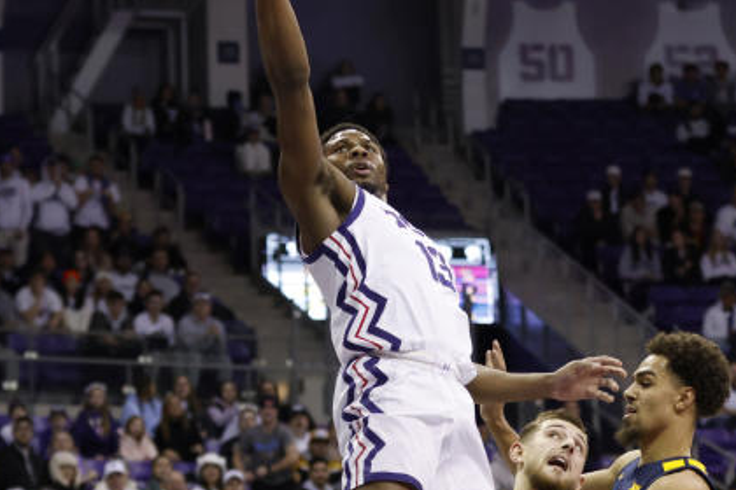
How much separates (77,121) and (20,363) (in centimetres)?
952

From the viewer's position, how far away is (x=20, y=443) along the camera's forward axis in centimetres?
1820

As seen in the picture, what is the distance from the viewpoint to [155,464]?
727 inches

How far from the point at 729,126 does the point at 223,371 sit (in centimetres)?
1191

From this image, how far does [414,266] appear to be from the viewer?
6.69m

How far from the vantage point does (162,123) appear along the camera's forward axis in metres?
27.8

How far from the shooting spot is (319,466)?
61.9 feet

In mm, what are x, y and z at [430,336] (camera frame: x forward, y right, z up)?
(6654, 187, -277)

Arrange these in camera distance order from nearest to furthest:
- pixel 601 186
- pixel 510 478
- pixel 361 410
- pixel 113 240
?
pixel 361 410, pixel 510 478, pixel 113 240, pixel 601 186

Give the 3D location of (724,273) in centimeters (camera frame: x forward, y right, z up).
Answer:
(2664, 429, -35)

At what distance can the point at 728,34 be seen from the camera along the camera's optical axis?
109 feet

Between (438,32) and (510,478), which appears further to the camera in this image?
(438,32)

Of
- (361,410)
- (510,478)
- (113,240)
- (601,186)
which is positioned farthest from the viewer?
(601,186)

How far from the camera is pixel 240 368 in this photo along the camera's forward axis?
21096 millimetres

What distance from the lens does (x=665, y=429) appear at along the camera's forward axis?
25.6ft

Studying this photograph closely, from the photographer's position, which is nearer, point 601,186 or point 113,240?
point 113,240

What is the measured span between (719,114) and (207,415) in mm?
12294

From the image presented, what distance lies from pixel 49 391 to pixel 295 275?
17.3 feet

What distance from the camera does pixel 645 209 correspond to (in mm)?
27460

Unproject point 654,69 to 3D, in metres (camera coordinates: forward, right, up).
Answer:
(31.53, 4.07, 2.50)

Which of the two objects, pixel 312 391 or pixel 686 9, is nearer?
pixel 312 391

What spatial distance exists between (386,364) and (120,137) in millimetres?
21480

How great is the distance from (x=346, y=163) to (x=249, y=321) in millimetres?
17166
